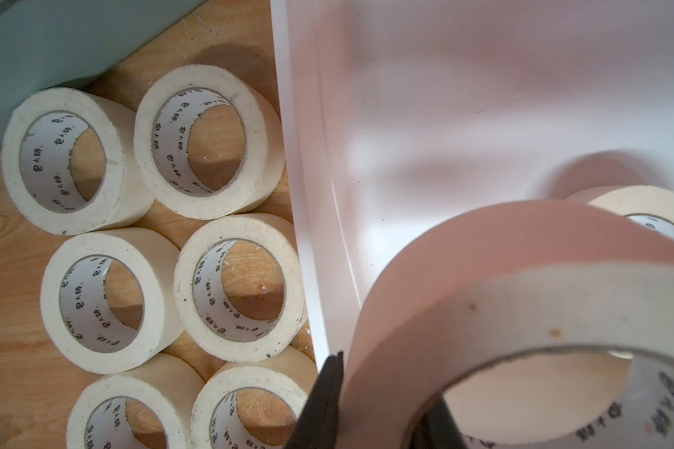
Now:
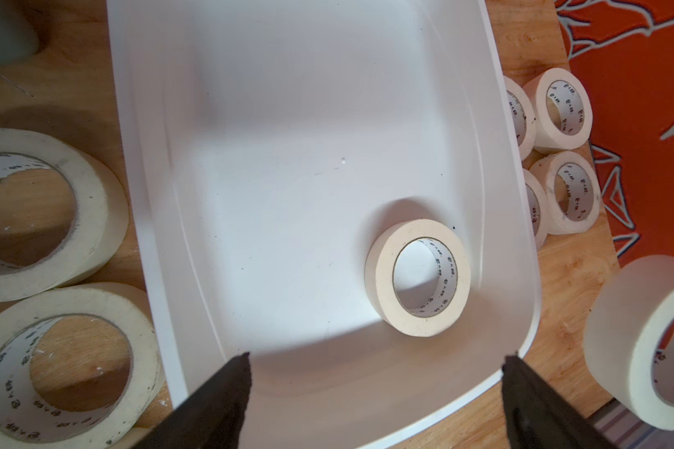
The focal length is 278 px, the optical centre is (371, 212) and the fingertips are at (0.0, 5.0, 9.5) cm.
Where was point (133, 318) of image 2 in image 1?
[286, 253]
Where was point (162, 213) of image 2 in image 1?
[311, 153]
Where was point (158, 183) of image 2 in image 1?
[308, 122]
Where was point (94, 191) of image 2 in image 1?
[258, 126]
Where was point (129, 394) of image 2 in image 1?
[282, 321]
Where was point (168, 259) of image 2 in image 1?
[314, 202]
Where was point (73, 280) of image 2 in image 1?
[244, 208]
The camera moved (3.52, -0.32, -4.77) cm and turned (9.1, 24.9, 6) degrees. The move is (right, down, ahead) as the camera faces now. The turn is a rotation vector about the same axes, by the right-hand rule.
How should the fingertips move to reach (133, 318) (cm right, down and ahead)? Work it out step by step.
Match in image 1: (286, 253)
Lens distortion: small, but non-square pixels can throw off triangulation
Depth by eye ≈ 21.2 cm
Right of the camera ≈ -18.2 cm
Down from the camera ≈ 7.7 cm
Offset = (right, down, depth) - fingertips = (-18.2, 7.7, 21.2) - (0.0, 5.0, 9.5) = (-18.2, 2.7, 11.7) cm
Would closing now pinch that exact spot? no
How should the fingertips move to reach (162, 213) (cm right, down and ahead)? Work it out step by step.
Match in image 1: (311, 153)
Lens distortion: small, but non-square pixels can throw off triangulation
Depth by eye ≈ 19.1 cm
Right of the camera = (x - centre x) × depth / focal length = (162 - 371) × 19.1 / 278 = -14.4 cm
Down from the camera = (y - centre y) × depth / focal length = (213 - 212) × 19.1 / 278 = 0.1 cm
Offset = (right, down, depth) - fingertips = (-14.4, 0.1, 19.1) - (0.0, 5.0, 9.5) = (-14.4, -4.9, 9.6) cm
Would closing now pinch that exact spot? no
